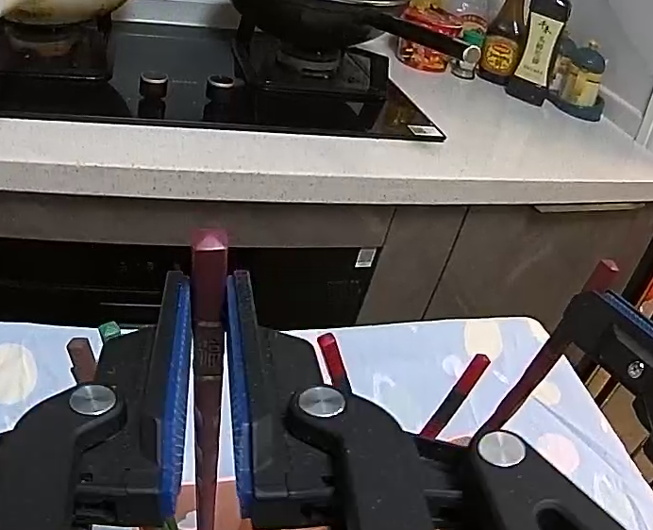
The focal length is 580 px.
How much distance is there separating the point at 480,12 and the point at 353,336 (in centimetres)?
91.0

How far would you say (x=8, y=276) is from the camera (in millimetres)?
676

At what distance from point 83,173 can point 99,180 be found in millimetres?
20

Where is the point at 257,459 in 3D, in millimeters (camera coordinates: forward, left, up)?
(75, 8, -27)

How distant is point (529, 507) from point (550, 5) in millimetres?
1123

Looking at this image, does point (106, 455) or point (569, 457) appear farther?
point (569, 457)

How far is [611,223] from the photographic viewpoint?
3.144ft

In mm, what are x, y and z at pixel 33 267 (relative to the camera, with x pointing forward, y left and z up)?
(676, 369, -15)

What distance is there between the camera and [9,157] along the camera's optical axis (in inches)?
22.10

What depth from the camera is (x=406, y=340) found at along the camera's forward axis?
1.835 ft

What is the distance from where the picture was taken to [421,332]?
1.865 ft

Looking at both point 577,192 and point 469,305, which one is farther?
point 469,305

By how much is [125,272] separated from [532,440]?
0.52m

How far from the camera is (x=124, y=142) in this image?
643 millimetres

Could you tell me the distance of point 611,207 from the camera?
928 millimetres

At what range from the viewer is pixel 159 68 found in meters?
0.83

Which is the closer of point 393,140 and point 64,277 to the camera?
point 64,277
